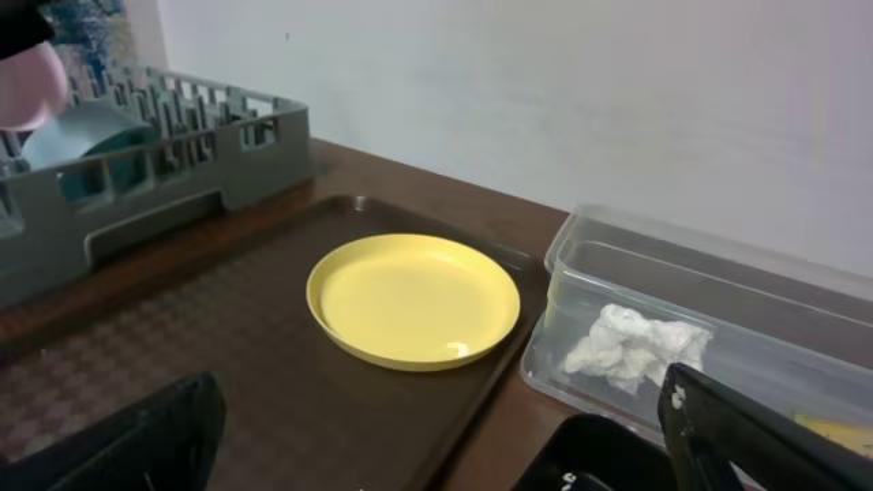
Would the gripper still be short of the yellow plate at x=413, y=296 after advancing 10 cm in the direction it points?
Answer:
Yes.
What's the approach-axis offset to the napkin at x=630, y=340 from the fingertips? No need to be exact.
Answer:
Roughly 16 cm.
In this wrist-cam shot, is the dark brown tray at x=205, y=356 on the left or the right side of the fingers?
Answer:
Left.
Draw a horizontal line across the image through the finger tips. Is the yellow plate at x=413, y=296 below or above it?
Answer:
Above.
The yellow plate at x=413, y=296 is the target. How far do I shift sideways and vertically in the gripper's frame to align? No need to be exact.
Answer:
Left 2 cm, down 14 cm.
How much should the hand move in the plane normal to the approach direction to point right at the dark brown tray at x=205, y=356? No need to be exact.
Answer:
Left 17 cm, down 14 cm.
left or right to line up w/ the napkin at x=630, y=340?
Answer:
Right.
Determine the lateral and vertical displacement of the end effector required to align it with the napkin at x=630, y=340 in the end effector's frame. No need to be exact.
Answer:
Right 13 cm, down 10 cm.
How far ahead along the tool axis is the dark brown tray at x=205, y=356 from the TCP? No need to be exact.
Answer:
Roughly 19 cm.
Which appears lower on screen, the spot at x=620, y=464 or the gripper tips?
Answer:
The spot at x=620, y=464.
